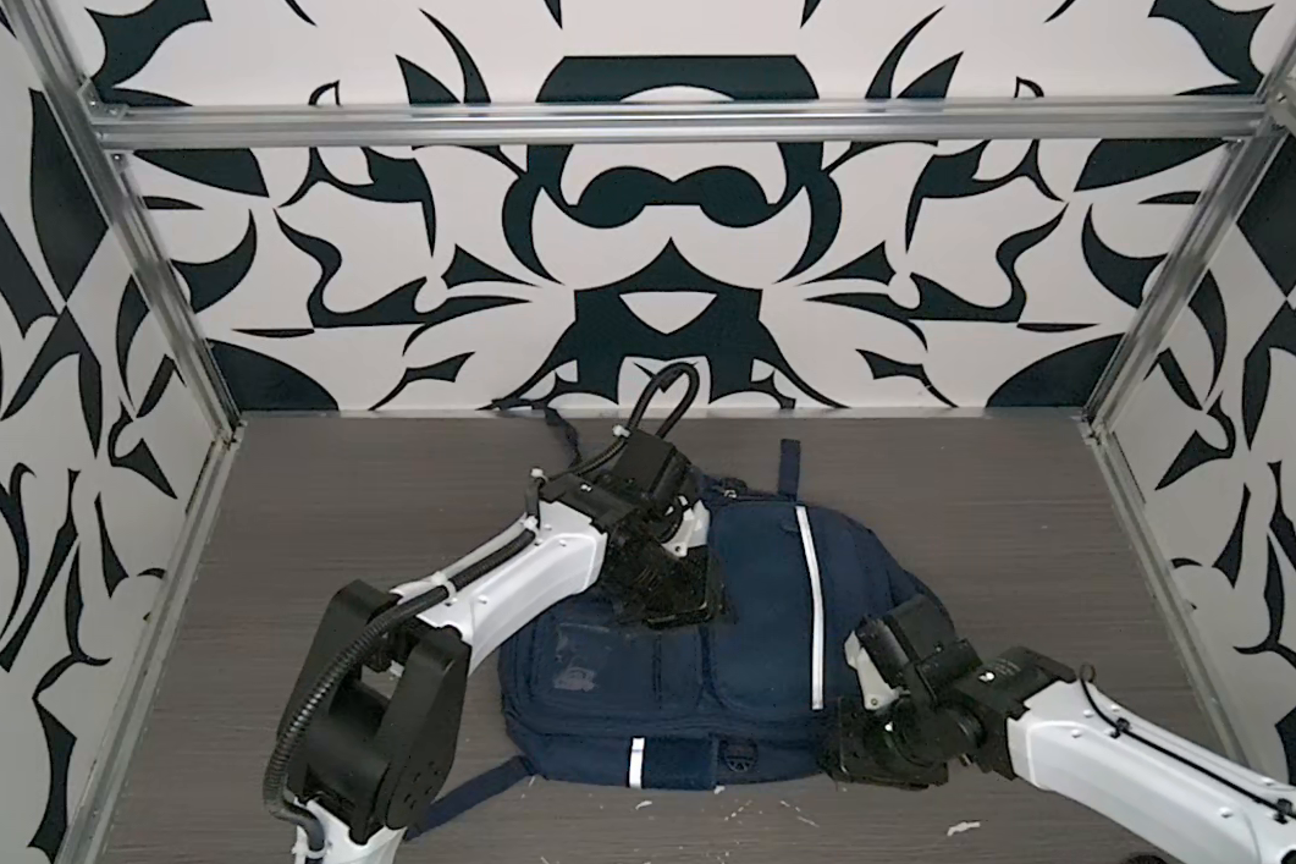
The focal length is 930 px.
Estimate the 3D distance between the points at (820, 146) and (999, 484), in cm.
50.2
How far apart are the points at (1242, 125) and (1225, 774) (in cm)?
78.2
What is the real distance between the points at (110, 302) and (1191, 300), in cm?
126.9
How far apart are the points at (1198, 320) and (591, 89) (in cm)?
76.1
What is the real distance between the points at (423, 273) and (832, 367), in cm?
54.6
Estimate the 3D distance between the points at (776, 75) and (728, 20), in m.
0.076
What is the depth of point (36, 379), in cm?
90.0
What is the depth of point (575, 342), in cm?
119.7
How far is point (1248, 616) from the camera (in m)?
0.986
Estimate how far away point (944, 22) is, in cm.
89.9
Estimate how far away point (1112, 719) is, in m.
0.568
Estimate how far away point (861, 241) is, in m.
1.100
